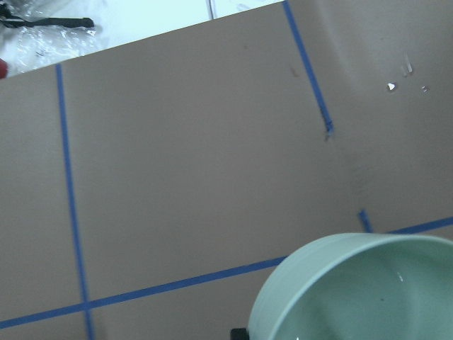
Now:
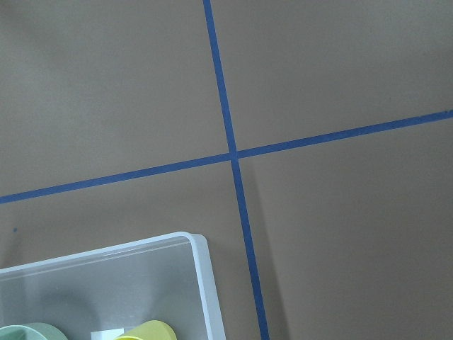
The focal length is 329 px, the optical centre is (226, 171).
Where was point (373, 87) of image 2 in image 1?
[184, 240]
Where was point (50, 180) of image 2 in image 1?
out of view
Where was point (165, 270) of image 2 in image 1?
out of view
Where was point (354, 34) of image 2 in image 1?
[171, 189]
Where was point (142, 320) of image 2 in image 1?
out of view
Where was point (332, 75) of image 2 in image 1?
[149, 228]
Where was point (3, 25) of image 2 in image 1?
out of view
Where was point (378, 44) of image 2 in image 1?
[190, 200]
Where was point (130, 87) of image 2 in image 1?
out of view
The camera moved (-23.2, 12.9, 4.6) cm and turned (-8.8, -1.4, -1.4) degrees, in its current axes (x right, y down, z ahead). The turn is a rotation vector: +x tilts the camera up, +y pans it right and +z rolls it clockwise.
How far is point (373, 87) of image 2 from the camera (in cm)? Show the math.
In image 1: (184, 240)
Lens distortion: small
Corrected for the turn = (184, 240) rotated by (8.8, 1.4, 1.4) degrees = (192, 187)
Disparity in x = 192 − 373 = -181 px
Pixels from centre = 192 − 226 = -34 px
Depth = (focal length × move right − pixels from centre × move ahead) / disparity = (329 × (-23.2) − (-34) × 4.6) / (-181) = (-7632.8 − (-156.4)) / (-181) = -7476.4 / (-181) = 41.3 cm
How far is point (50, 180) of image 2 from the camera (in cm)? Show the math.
In image 1: out of view, so can't triangulate
Estimated depth ≈ 45.6 cm
